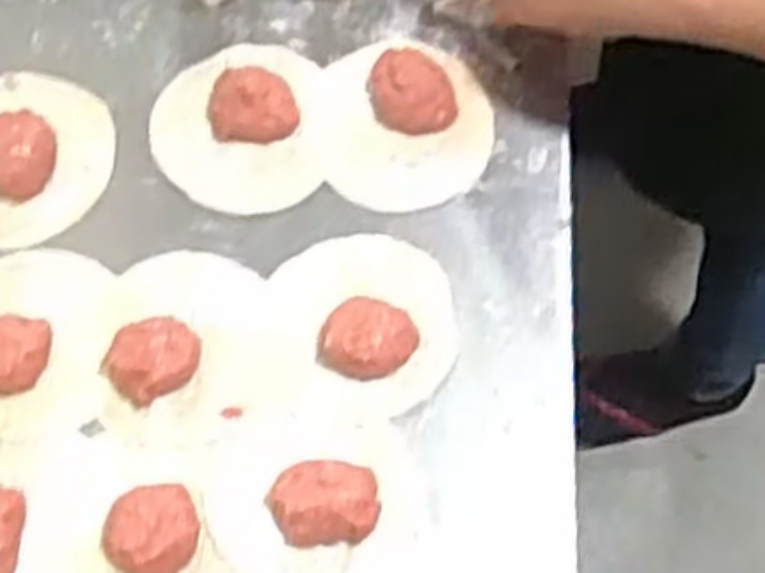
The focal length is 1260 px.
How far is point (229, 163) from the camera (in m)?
0.544
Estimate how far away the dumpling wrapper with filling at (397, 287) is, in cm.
52.2
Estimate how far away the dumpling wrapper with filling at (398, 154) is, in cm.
55.6
